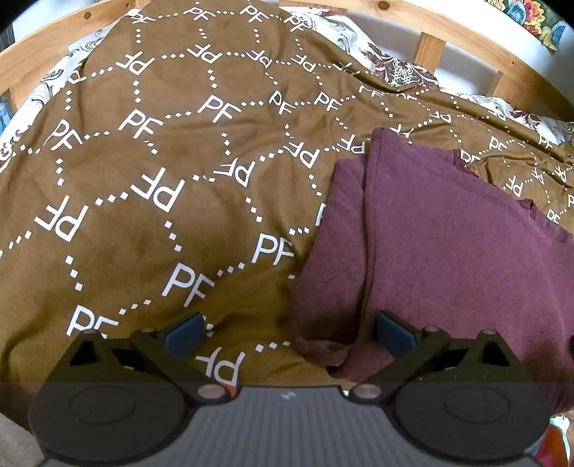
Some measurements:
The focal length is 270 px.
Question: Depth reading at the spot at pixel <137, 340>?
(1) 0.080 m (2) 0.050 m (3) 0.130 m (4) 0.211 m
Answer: (1) 0.080 m

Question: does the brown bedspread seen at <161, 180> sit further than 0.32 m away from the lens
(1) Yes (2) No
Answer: (2) No

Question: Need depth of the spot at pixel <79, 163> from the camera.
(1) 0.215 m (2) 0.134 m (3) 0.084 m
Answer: (2) 0.134 m

